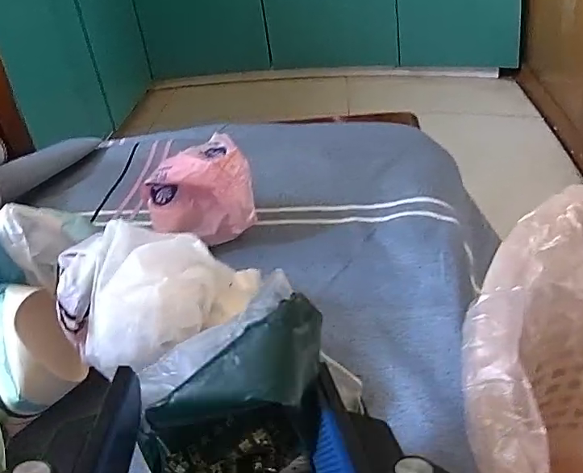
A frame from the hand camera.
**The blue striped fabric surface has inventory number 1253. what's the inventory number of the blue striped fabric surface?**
1253

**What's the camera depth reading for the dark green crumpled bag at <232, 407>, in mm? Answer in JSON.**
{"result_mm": 100}

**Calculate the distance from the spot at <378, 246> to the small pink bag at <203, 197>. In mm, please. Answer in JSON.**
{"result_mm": 107}

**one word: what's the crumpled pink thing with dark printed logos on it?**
Bag

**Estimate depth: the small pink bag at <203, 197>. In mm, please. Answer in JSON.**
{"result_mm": 286}

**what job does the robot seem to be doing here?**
It seems to be picking up crumpled bags and other trash to put in a lined bin.

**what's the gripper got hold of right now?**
It's holding a crumpled dark green bag or wrapper.

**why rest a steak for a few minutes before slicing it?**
So it keeps more of its juices

